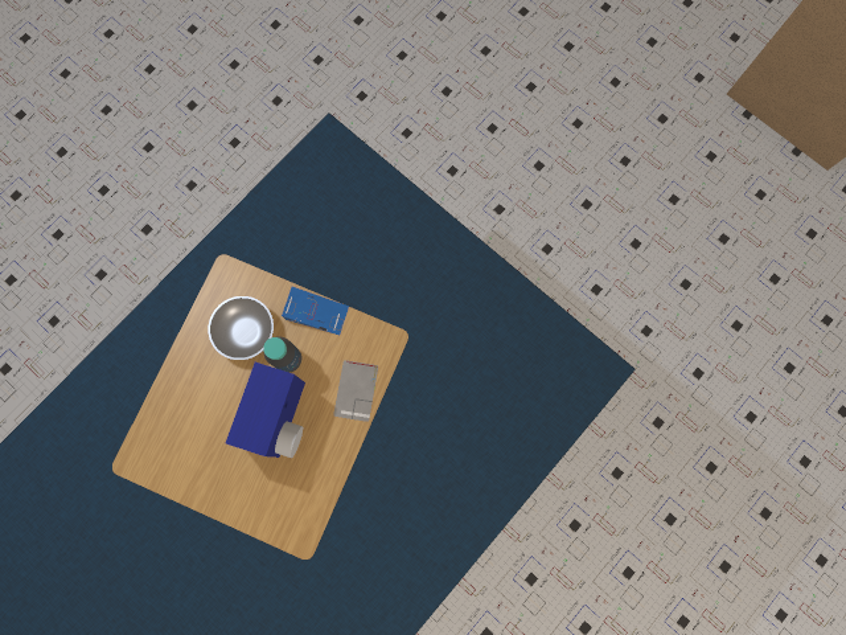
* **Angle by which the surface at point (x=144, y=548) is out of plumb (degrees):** 90
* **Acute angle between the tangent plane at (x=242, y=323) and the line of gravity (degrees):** 89
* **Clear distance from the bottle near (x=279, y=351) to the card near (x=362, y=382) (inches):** 2.5
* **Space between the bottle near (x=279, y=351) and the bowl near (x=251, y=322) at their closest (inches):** 0.3
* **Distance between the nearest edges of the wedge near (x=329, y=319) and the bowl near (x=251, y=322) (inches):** 0.6
